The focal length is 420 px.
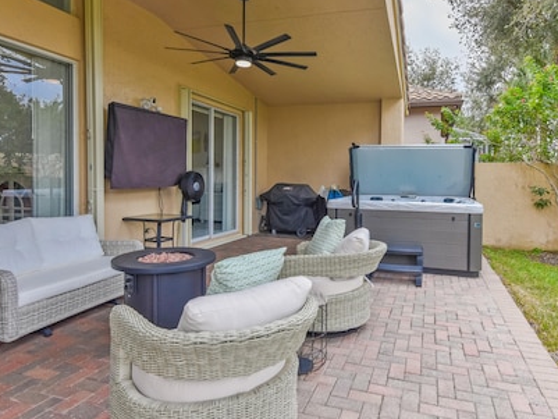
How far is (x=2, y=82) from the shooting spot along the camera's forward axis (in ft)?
11.9

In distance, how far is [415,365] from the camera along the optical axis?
9.12 feet

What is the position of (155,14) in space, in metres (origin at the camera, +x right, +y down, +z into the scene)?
(-1.57, -2.47, 5.19)

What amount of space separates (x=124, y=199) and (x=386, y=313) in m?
3.23

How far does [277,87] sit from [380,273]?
165 inches

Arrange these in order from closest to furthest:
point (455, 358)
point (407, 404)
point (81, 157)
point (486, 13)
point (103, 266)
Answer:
1. point (407, 404)
2. point (455, 358)
3. point (103, 266)
4. point (81, 157)
5. point (486, 13)

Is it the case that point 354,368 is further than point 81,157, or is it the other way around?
point 81,157

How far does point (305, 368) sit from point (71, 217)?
8.70ft

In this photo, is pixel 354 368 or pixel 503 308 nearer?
pixel 354 368

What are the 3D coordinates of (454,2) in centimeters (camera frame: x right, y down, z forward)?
(373, -442, 867)

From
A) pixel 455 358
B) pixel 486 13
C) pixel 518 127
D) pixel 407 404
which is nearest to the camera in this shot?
pixel 407 404

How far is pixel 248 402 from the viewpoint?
5.57 feet

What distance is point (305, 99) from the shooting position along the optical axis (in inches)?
334

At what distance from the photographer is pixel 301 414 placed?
2.21m

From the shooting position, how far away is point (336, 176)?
8743 mm

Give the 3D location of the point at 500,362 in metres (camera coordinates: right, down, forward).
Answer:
(1.45, 1.00, 2.84)

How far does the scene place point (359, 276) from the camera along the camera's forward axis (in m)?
3.22

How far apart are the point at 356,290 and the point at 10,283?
2387 millimetres

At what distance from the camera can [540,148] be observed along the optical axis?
6.10 m

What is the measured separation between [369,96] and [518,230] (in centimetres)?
358

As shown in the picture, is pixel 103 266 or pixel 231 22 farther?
pixel 231 22

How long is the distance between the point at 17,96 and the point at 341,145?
20.2 ft

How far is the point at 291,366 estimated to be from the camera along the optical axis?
1936mm
